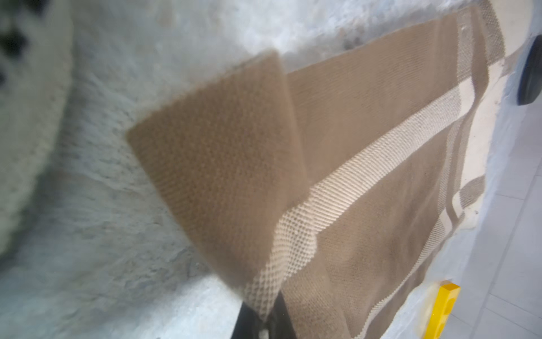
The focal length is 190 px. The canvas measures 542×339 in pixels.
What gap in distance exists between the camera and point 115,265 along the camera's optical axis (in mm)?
74

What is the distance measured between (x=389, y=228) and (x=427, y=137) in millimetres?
79

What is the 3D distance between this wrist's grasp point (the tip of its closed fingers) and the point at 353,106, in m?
0.10

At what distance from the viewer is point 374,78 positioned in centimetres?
11.6

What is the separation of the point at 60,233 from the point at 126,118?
42 millimetres

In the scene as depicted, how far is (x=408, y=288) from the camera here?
0.23 metres

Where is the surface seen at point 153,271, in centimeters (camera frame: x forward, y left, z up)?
(8.1, 4.8, -3.8)

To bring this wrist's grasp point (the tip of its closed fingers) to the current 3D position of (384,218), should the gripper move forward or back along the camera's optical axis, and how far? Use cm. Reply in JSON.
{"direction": "forward", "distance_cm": 5.9}

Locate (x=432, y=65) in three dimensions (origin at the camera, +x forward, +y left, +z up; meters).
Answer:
(0.143, -0.127, 0.078)

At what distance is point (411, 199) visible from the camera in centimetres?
17.5

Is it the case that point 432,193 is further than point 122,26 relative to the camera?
Yes

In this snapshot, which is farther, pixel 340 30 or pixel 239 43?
pixel 340 30

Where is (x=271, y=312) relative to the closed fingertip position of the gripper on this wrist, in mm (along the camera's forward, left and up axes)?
(-25, -2, 3)

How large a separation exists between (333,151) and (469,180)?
0.28 m

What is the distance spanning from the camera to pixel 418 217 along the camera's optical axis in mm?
193

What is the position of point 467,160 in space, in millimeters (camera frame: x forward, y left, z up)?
(236, -254, 18)

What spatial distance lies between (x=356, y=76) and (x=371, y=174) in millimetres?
59

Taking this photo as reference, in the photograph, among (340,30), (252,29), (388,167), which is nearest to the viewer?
(252,29)

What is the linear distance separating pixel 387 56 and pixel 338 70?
43 mm

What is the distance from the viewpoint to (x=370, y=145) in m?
0.12

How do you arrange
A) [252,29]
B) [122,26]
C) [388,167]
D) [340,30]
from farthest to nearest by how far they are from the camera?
[388,167] > [340,30] > [252,29] > [122,26]

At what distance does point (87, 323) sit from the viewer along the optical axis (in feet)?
0.24

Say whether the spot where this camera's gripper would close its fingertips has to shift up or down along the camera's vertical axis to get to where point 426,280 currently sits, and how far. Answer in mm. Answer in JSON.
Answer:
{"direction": "down", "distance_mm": 112}

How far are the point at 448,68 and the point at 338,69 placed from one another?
0.13 metres

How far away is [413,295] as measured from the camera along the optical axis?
0.959 feet

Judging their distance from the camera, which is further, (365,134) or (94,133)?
(365,134)

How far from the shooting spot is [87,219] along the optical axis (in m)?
0.07
